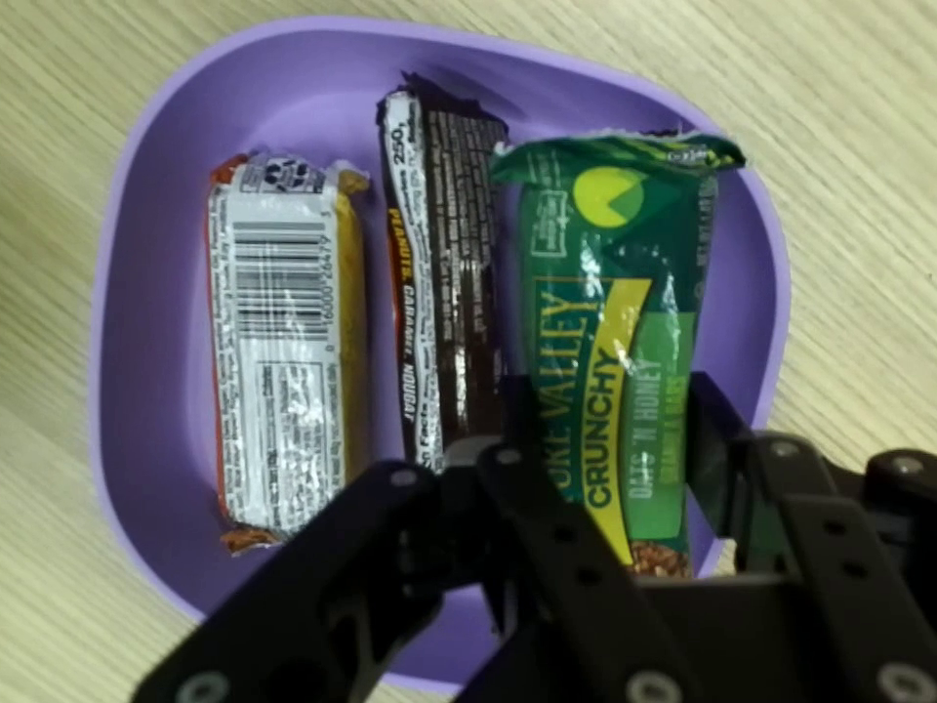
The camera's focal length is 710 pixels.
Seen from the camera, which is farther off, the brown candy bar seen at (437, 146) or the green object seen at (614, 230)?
the brown candy bar
